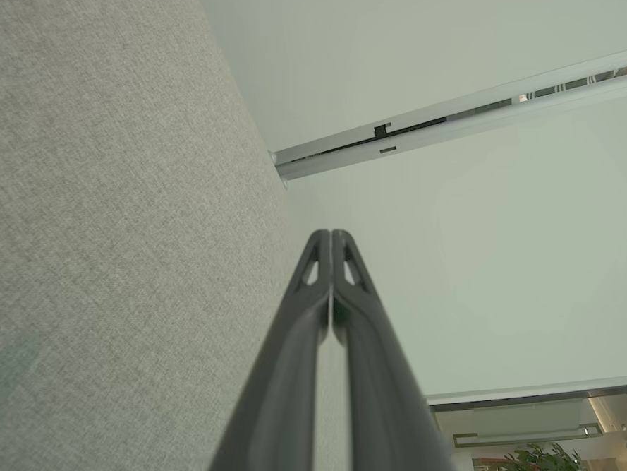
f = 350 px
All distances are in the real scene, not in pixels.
pixel [123, 356] distance from pixel [132, 142]: 12.0 cm
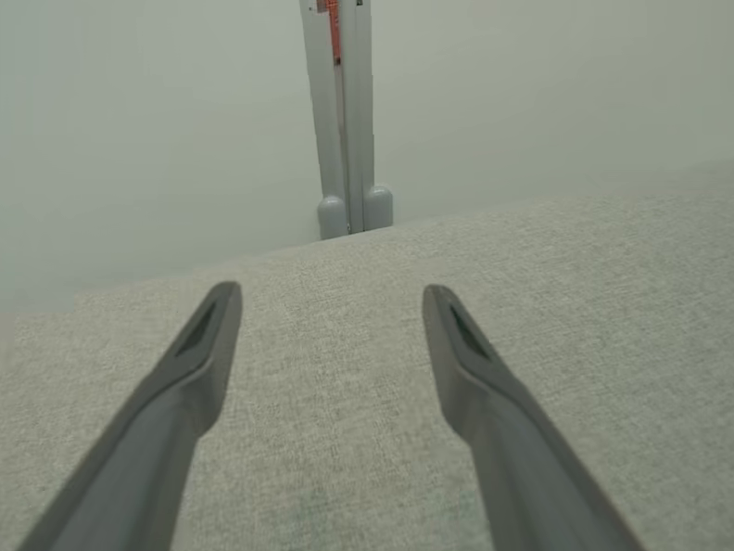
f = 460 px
pixel [438, 526] distance from pixel [16, 43]: 56.0 cm
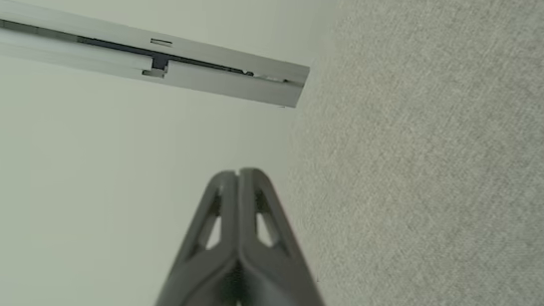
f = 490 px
pixel [388, 85] distance from pixel [491, 288]: 12.7 cm
